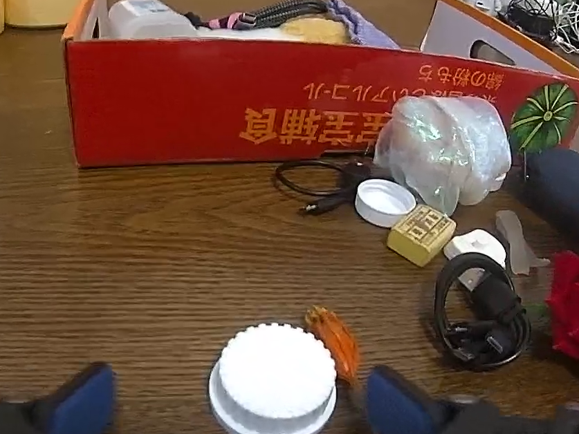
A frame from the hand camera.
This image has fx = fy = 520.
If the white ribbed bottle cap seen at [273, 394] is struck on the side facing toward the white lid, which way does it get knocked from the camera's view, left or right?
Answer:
Left.
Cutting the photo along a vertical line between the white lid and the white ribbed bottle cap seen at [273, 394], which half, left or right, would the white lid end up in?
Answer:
Right.
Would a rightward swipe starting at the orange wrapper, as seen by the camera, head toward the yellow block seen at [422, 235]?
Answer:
Yes.
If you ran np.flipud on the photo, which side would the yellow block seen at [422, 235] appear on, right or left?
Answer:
Right.
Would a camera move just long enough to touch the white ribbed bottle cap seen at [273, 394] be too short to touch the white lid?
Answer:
Yes.
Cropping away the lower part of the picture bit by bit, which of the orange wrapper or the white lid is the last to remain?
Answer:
The white lid.
